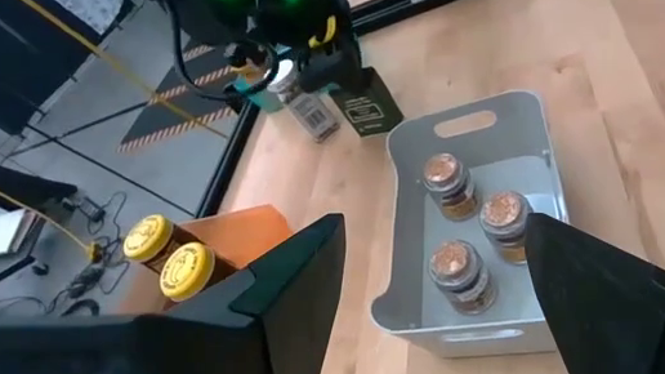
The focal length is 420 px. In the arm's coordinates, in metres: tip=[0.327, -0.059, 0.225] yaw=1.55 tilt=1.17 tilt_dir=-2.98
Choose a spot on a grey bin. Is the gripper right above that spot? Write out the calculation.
Grey bin: at (410, 161)
Going straight down, the gripper lands: below the image
Error right in the image ≈ -0.071 m
Error up in the image ≈ 0.221 m
Image right, in the arm's axes = (cos(yaw), sin(yaw)) = (cos(1.55), sin(1.55)) = (0.021, 1.000)
Image up, in the arm's axes = (-sin(yaw), cos(yaw)) = (-1.000, 0.021)
Move = error right × image right + error up × image up = -0.071 × (0.021, 1.000) + 0.221 × (-1.000, 0.021) = (-0.222, -0.066) m
New position = tip + move = (0.327, -0.059) + (-0.222, -0.066) = (0.105, -0.125) m
Length of the move = √((-0.222)² + (-0.066)²) = 0.232 m
Lined up (within 0.02 m)? 0.232 ≥ 0.02, so no
